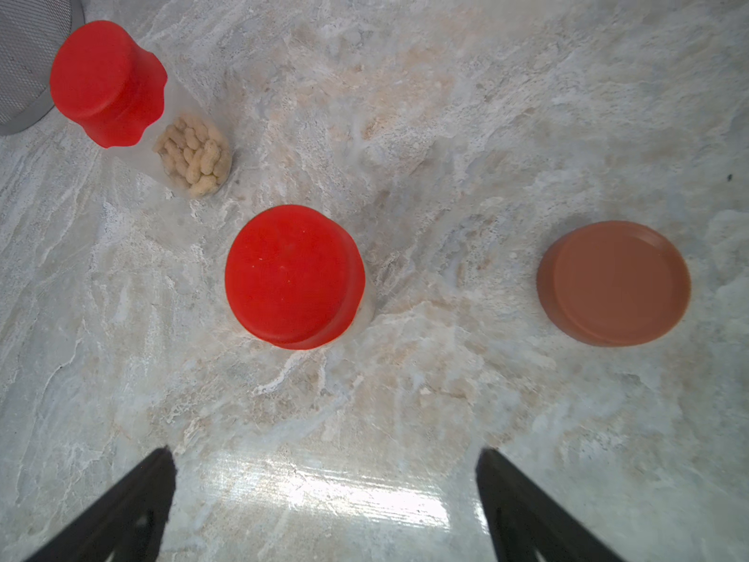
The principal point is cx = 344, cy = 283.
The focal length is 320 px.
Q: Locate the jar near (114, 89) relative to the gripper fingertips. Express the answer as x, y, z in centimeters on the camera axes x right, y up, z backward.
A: (-13.6, 16.5, -10.5)
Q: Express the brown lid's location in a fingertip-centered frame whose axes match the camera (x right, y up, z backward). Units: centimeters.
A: (19.6, 5.3, -12.5)
